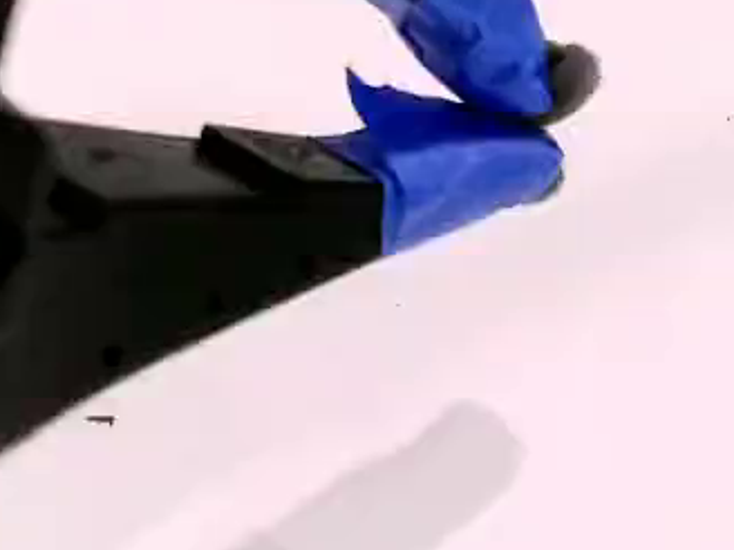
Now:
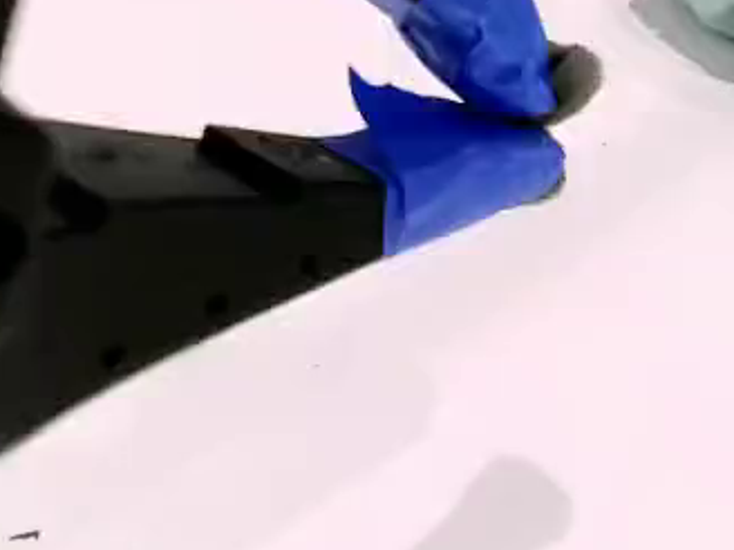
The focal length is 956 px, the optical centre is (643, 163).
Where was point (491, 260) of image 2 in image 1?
[594, 204]
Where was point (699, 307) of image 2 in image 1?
out of view
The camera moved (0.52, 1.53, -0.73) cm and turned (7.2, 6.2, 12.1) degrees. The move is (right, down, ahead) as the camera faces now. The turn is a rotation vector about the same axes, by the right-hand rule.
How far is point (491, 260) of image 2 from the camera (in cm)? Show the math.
In image 1: (594, 204)
Lens distortion: too large to triangulate
Estimated depth ≈ 19.6 cm
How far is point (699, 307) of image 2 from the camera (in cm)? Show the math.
In image 1: out of view, so can't triangulate
Estimated depth ≈ 17.1 cm
